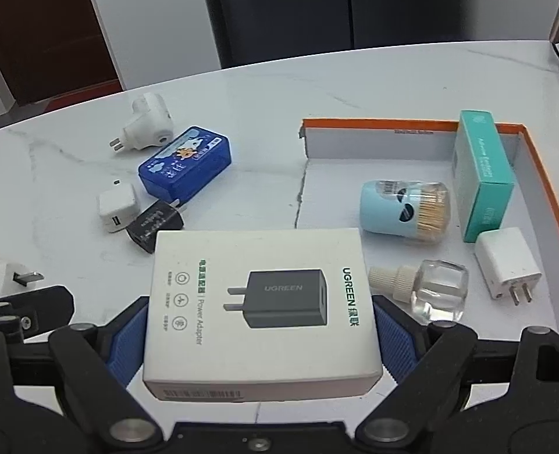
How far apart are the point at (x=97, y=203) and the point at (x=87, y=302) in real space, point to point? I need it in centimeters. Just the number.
10.9
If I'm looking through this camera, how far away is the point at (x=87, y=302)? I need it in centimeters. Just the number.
36.4
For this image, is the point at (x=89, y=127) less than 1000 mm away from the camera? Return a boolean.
true
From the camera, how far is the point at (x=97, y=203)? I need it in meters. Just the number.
0.419
